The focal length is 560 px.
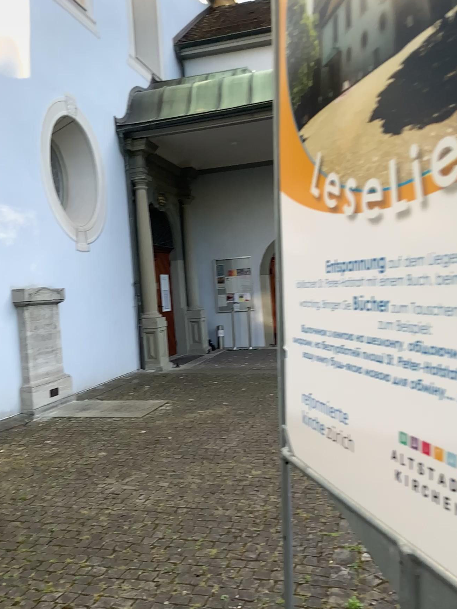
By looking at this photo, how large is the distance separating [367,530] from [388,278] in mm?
374

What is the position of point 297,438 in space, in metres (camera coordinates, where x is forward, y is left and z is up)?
(1.08, -0.13, -0.26)

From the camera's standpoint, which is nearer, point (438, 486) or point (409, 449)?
point (438, 486)

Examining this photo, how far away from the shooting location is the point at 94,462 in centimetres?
479

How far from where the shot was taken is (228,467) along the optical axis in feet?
14.5

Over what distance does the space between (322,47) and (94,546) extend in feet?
9.56

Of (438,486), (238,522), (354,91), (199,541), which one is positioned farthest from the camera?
(238,522)

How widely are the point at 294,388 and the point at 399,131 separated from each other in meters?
0.53

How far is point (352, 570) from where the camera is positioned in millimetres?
2669

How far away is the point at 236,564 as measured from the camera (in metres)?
2.77

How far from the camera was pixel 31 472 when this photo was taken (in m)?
4.61

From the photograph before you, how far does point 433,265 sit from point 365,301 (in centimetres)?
15

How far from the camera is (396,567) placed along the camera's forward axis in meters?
0.79

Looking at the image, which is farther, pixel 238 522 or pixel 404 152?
pixel 238 522

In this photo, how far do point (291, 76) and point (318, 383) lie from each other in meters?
0.57

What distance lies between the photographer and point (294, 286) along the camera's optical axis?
1.05m

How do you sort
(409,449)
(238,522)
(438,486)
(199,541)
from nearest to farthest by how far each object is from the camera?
(438,486), (409,449), (199,541), (238,522)

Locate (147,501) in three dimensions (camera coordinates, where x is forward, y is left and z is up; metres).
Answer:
(3.74, 0.54, -1.32)

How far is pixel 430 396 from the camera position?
73 centimetres

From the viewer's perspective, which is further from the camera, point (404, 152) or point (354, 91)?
point (354, 91)

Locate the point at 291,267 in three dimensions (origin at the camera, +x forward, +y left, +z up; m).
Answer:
(1.06, -0.12, 0.07)

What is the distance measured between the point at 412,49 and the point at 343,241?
30 centimetres

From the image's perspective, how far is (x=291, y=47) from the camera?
3.43 feet
